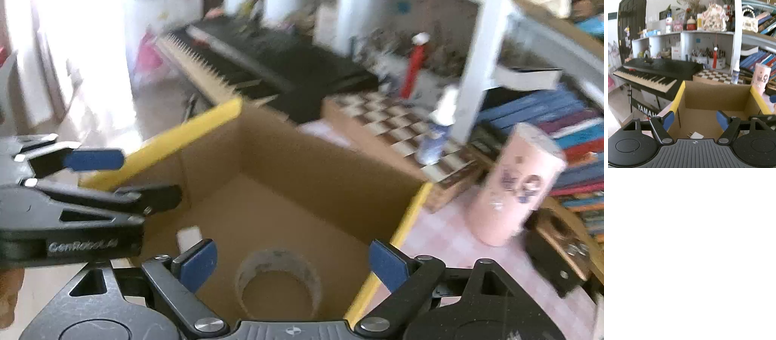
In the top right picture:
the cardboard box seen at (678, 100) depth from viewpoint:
23.9 centimeters
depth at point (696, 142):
5.6 centimeters
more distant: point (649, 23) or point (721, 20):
Point (649, 23)
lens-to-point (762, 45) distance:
53.5 centimeters
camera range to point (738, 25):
41.2 centimeters
